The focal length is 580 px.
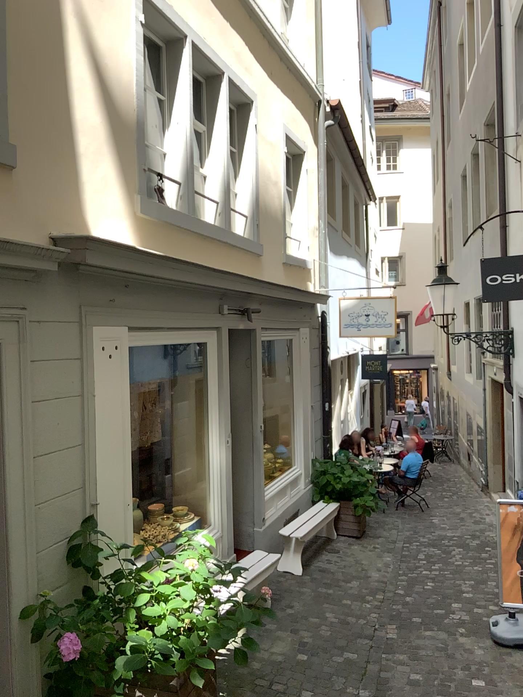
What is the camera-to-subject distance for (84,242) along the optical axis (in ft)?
11.2

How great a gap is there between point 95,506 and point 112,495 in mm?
186

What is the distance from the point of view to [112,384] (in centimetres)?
394

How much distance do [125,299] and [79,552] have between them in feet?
5.56

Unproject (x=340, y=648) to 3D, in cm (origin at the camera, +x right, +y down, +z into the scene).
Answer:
(62, 238, 459)

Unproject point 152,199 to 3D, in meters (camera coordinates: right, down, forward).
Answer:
(-0.85, -1.14, 4.47)

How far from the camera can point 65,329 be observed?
3.47 metres

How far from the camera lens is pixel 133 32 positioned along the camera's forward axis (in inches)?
166

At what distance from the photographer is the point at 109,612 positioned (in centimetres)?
321

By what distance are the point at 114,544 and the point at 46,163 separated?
2318 millimetres

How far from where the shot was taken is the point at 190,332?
4.91m

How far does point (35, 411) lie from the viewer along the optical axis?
3227 mm

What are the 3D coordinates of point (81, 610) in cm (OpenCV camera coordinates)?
(-101, 147, 323)

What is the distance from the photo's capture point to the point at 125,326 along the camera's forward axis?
4.11 metres

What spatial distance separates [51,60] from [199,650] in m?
3.42

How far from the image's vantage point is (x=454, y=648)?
459 cm

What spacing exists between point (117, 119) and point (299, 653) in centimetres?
419
